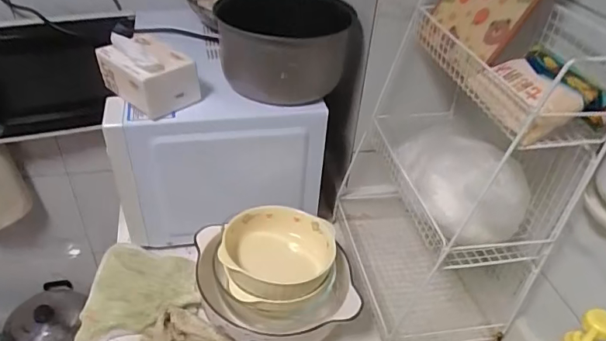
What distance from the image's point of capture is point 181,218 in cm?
78.2

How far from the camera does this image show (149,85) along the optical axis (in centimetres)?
63.6

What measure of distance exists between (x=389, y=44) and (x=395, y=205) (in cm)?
30.7

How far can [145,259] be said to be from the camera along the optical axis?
782 millimetres

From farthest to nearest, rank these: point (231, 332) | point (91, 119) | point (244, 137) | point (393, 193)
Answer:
point (91, 119), point (393, 193), point (244, 137), point (231, 332)

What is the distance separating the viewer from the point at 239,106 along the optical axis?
71.8 cm

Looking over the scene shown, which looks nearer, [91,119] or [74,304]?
[91,119]

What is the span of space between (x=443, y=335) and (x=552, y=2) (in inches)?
17.82

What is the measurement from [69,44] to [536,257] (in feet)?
2.898

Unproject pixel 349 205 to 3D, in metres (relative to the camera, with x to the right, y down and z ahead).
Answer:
(0.087, 0.067, 0.894)

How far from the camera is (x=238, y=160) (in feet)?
2.413

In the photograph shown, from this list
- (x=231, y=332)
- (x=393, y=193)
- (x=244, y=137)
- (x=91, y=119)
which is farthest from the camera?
(x=91, y=119)

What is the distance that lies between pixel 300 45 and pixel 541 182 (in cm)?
35.1

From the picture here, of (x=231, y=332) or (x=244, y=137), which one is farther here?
(x=244, y=137)

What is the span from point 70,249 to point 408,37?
3.779ft

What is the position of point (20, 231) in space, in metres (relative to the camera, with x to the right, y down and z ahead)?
(-0.814, 0.176, 1.315)

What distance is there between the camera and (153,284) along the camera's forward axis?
2.434ft

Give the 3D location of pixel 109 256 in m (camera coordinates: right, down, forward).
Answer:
(-0.331, 0.148, 0.785)

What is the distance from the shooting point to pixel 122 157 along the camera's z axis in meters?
0.707

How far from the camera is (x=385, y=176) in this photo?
0.889m

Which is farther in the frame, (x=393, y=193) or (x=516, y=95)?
(x=393, y=193)

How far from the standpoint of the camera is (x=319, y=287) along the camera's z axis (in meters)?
0.655

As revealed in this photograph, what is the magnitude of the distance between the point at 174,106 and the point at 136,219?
22.1 cm
